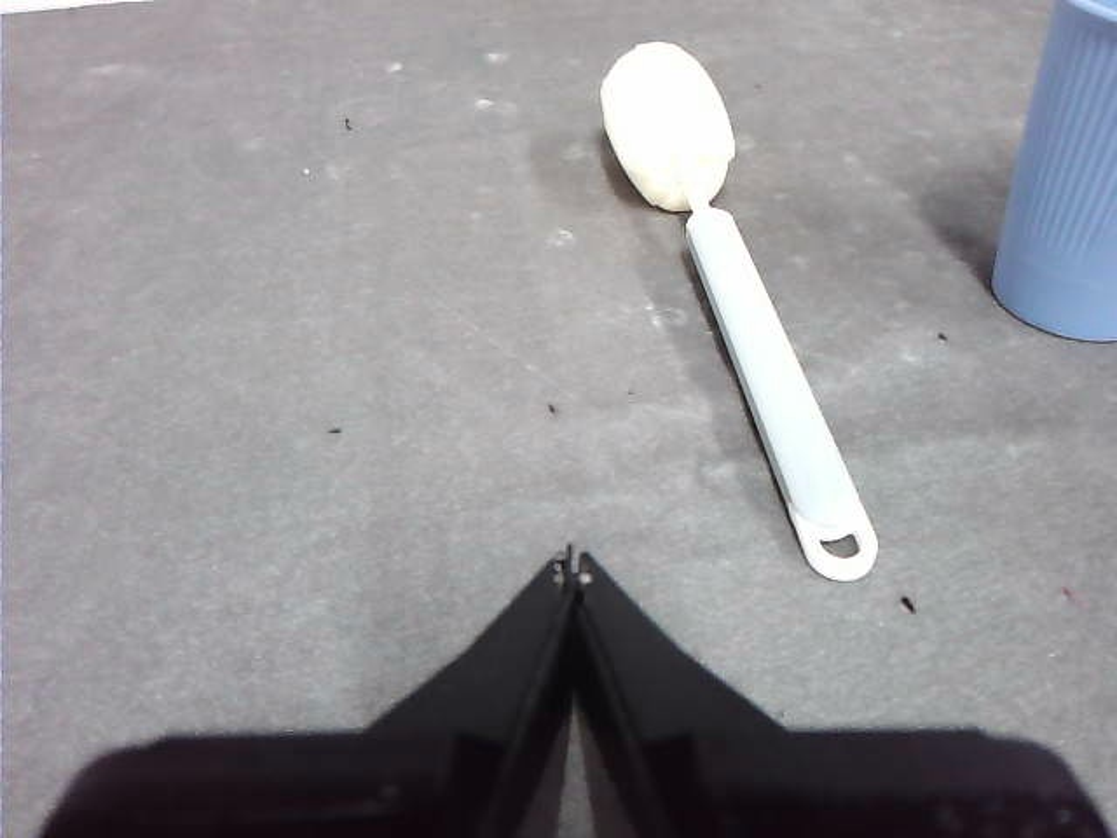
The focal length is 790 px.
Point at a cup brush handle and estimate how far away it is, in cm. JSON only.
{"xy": [815, 484], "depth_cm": 22.5}
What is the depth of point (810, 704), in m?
0.192
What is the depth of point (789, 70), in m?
0.477
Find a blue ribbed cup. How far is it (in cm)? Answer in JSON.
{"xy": [1056, 254], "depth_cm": 27.1}
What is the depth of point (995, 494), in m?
0.237
